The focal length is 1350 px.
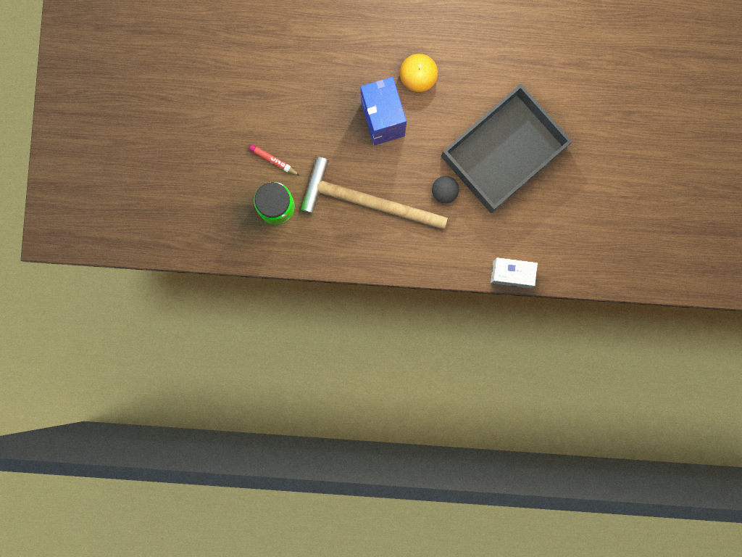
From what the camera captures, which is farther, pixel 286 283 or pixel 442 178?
pixel 286 283

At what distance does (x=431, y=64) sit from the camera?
104.26 inches

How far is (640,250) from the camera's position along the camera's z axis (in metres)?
2.683

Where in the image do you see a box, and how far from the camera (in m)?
(514, 273), 2.603 m

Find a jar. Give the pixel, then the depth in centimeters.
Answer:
[274, 203], 257.5 centimeters

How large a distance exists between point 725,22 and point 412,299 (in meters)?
1.110

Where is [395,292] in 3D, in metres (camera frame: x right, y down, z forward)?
(0.062, 0.036, 3.448)

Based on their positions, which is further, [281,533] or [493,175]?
[281,533]

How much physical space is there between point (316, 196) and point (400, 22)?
0.394 metres

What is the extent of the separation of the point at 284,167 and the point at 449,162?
0.329 metres

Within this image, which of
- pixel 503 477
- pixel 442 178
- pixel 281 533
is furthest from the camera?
pixel 281 533

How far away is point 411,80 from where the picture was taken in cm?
264.4

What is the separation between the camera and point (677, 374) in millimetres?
3432

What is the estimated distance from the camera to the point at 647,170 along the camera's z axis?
8.838 feet

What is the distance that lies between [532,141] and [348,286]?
0.894 m

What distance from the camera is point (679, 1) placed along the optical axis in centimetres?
271.7

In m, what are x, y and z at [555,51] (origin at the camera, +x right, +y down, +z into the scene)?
(0.371, -0.458, 2.711)

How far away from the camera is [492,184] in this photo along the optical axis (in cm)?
269.0

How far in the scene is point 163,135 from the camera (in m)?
2.701
